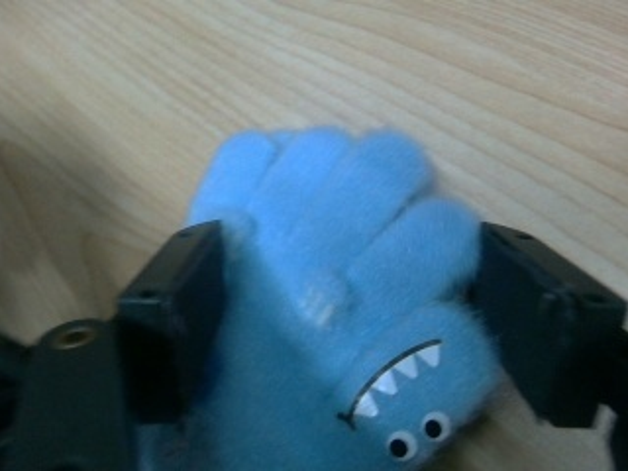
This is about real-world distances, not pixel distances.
A straight line from the point at <422, 210> to the point at <544, 46> would be eight centimetres long.
Between the point at <611, 346> and the point at <544, 46>, the lens is nearest to the point at <611, 346>.
Comparing the point at <432, 124> and the point at <150, 387>, the smaller distance from the camera belongs to the point at <150, 387>.
The distance between the lens and the point at <287, 358> is nine centimetres.
The point at <422, 210> is at a depth of eleven centimetres.
The segment joining the point at <287, 358> and the point at <432, 124> has a length of eight centimetres.
The camera sees the point at <193, 299> at a depth of seven centimetres.
The estimated distance from the point at <611, 346> to the point at <193, 299> is seven centimetres.
